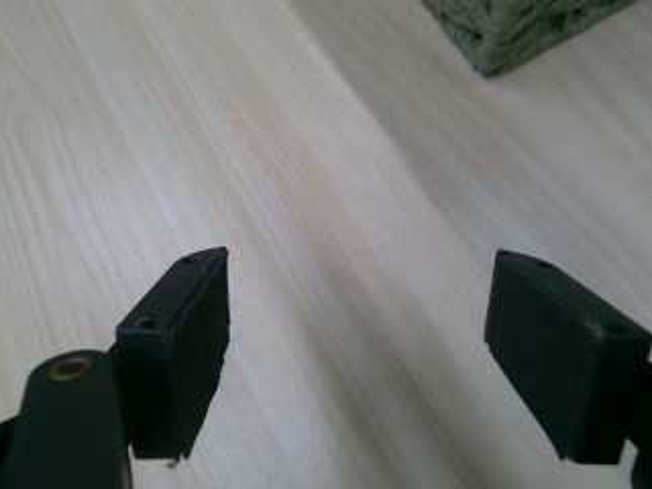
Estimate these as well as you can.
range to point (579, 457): 7 cm
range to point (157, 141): 17 cm
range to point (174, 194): 16 cm
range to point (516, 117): 15 cm
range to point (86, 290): 16 cm
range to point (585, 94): 15 cm
